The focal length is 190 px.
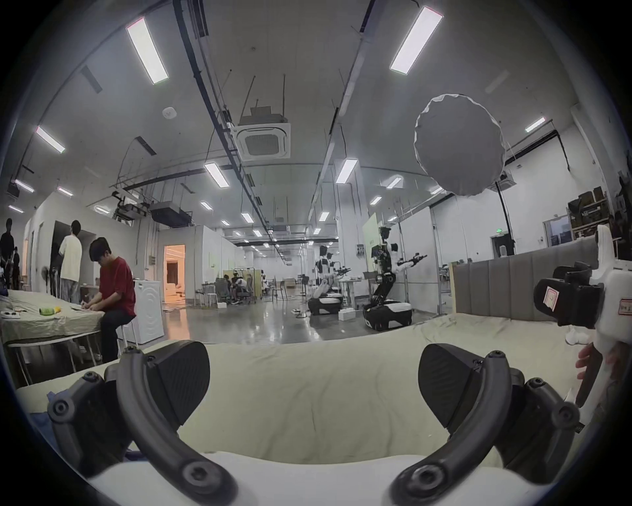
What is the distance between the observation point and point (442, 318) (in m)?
1.055

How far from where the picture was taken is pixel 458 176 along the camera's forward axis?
45.18 inches

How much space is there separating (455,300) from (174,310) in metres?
6.647

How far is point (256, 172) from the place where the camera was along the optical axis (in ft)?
22.968

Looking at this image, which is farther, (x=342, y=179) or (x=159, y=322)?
(x=342, y=179)

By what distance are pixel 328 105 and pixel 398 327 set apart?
5509 mm

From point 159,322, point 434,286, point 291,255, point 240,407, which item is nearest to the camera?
point 240,407

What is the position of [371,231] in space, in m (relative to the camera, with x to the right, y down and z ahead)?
(1.333, -0.555, 4.375)

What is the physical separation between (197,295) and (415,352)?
7077mm

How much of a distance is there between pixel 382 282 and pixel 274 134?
10.174 feet

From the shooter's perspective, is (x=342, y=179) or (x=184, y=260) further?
(x=184, y=260)

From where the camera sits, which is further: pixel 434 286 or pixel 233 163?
pixel 233 163

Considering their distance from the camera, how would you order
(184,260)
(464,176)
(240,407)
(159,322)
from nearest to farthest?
1. (240,407)
2. (464,176)
3. (159,322)
4. (184,260)

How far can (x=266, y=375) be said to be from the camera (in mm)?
583

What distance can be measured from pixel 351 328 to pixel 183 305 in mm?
6125

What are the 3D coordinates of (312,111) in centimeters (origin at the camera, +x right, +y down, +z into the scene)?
(-9.7, -405.9, 431.9)

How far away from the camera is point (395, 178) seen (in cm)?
774.0

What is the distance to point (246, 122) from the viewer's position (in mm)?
2569

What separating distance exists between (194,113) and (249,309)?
596.4cm

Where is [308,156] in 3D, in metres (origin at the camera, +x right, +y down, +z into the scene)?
(-0.280, -3.706, 6.508)

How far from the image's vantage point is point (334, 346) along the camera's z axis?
88.8 centimetres

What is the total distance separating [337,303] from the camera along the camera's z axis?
4.050 meters

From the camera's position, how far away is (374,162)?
692.8 centimetres
